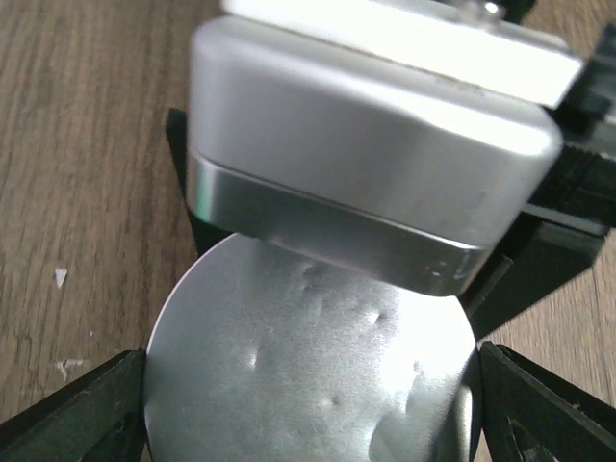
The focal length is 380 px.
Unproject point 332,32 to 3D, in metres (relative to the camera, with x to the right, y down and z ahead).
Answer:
(0.002, -0.024, 0.044)

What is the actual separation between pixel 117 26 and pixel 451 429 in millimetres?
217

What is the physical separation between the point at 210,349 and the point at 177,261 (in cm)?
8.1

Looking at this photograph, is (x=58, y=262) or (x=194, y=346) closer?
(x=194, y=346)

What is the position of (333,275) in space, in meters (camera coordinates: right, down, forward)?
(0.005, 0.010, 0.093)

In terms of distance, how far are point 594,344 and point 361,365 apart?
128 millimetres

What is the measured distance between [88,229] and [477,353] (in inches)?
6.22

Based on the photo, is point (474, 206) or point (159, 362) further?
point (159, 362)

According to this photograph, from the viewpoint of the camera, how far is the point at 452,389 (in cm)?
8.7

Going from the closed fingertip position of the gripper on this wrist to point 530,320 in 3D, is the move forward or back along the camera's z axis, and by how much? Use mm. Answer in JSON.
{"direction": "forward", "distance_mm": 63}

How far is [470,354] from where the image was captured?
0.089m

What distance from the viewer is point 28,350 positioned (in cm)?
15.1

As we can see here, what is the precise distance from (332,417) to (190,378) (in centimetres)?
3.4

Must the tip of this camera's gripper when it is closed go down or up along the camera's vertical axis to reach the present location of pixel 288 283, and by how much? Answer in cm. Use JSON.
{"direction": "up", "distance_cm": 2.3}

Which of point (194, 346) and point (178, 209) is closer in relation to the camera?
point (194, 346)

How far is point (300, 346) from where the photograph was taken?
89 millimetres

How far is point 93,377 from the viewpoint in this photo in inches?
2.96

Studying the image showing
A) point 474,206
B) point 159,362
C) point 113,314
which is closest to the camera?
point 474,206

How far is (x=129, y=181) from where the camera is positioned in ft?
0.548

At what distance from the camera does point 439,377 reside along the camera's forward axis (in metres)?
0.088

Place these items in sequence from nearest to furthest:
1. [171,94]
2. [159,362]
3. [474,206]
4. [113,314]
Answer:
[474,206] → [159,362] → [113,314] → [171,94]

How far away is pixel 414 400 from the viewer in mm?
87

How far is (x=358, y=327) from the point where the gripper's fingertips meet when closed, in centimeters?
1.7

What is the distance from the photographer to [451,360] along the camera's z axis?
89 mm

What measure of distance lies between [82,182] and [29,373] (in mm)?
82

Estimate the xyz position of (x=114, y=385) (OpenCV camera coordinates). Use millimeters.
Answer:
(-41, 31, 77)

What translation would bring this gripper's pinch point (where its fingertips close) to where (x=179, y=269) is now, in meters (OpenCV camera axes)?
(-0.057, -0.020, 0.064)
